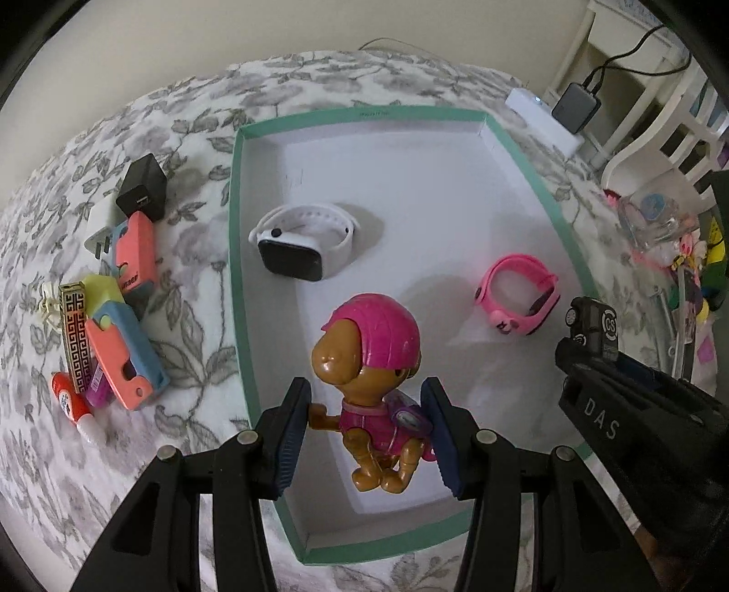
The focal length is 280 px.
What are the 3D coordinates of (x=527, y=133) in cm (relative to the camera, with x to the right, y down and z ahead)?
(19.5, -21.3, 23.9)

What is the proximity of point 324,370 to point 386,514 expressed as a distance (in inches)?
4.01

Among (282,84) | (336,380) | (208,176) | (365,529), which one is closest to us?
(336,380)

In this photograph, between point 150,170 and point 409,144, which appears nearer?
point 150,170

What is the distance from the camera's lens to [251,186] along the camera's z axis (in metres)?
0.18

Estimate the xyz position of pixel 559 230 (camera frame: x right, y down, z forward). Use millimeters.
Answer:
(148, -63, 167)

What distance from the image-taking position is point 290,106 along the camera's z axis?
0.713 feet

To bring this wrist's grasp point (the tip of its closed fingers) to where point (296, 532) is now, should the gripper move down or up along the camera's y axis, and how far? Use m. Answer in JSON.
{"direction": "down", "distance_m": 0.071}

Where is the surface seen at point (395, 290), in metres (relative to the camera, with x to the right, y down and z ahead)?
(0.019, -0.013, 0.163)

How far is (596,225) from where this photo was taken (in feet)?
0.67

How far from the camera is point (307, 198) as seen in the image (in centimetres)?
18.0

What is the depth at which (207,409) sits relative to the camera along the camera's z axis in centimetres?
13.7

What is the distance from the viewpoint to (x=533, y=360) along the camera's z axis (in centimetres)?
15.6

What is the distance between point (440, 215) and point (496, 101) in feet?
0.82

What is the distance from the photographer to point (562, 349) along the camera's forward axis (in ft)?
0.44

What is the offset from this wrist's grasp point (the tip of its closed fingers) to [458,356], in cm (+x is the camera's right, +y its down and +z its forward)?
(5.5, -1.0, 2.3)

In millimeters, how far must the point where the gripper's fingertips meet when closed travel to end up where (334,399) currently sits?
23

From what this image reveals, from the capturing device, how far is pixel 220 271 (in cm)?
16.3

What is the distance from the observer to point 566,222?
0.16 m

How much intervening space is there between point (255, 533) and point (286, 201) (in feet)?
0.61

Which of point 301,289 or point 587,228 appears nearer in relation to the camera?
point 301,289

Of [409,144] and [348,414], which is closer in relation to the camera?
[348,414]

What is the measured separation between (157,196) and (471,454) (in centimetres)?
25.1

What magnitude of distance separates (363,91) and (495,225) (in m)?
0.20

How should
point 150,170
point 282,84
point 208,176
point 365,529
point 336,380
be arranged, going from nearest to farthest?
point 336,380 → point 365,529 → point 150,170 → point 208,176 → point 282,84

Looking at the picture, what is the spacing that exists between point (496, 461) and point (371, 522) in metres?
0.10

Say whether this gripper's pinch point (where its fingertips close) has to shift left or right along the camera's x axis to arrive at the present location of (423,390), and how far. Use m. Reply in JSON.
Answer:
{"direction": "right", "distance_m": 0.025}
